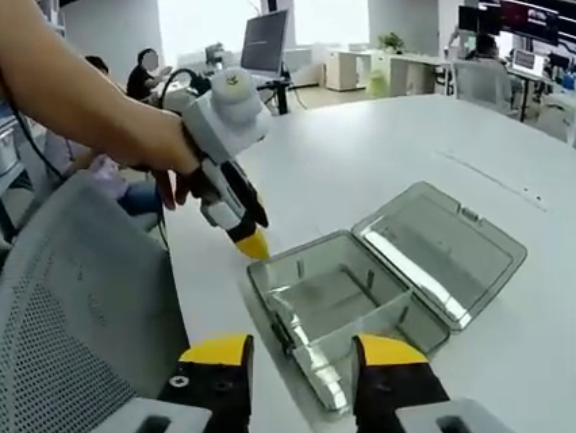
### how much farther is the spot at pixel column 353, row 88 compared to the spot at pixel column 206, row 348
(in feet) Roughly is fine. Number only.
14

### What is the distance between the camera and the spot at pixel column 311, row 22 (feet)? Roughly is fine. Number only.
12

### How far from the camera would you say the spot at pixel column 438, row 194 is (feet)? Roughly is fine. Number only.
1

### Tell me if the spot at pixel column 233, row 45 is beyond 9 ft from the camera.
Yes.

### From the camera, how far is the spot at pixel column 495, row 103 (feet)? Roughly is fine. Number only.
5

